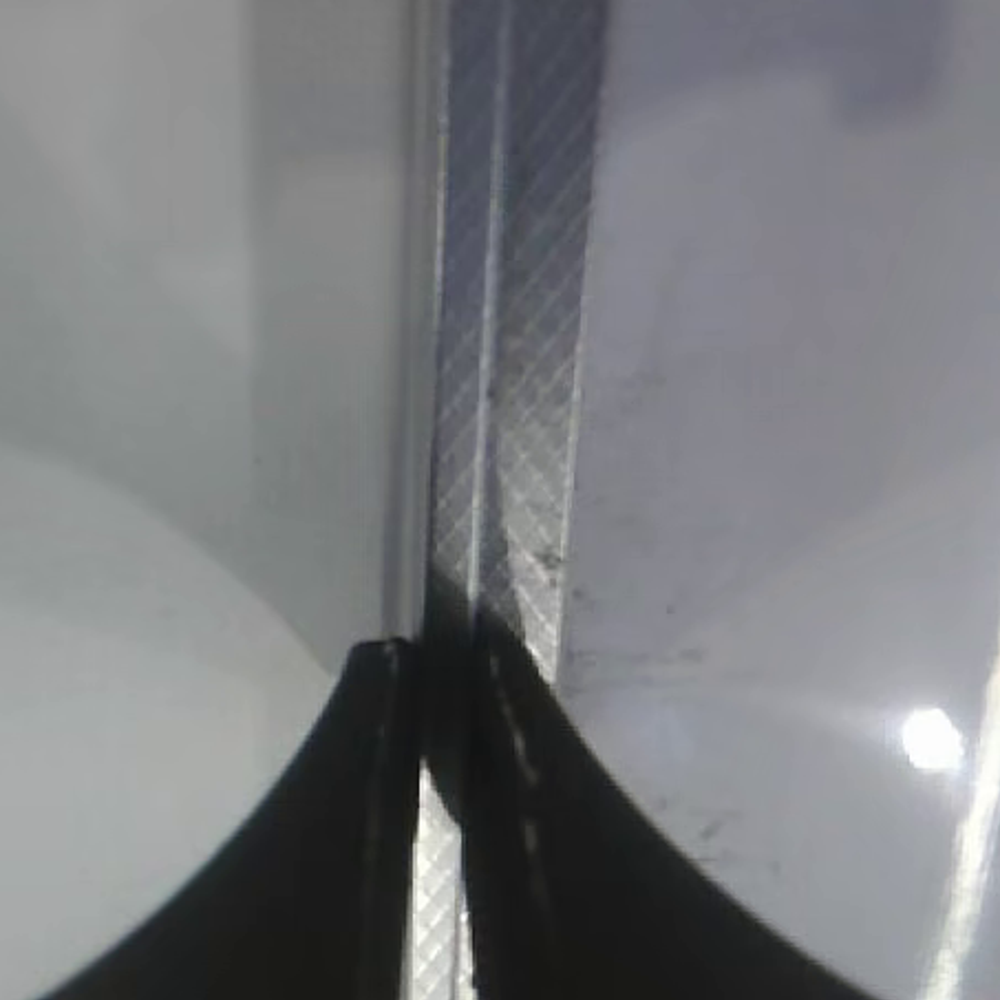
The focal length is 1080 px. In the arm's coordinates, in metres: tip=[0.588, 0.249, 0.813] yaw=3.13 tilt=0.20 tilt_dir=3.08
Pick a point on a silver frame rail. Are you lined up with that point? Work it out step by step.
Silver frame rail: at (513, 294)
Where the gripper would land: (424, 700)
Error right in the picture ≈ 0.009 m
Error up in the picture ≈ 0.049 m
Picture right, in the arm's axes = (cos(yaw), sin(yaw)) = (cos(3.13), sin(3.13)) = (-1.000, 0.012)
Picture up, in the arm's axes = (-sin(yaw), cos(yaw)) = (-0.012, -1.000)
Move = error right * picture right + error up * picture up = 0.009 * (-1.000, 0.012) + 0.049 * (-0.012, -1.000) = (-0.010, -0.049) m
New position = tip + move = (0.588, 0.249) + (-0.010, -0.049) = (0.578, 0.200) m
Distance to move = sqrt((-0.010)^2 + (-0.049)^2) = 0.050 m
Lined up (within 0.02 m)? 0.050 >= 0.02, so no
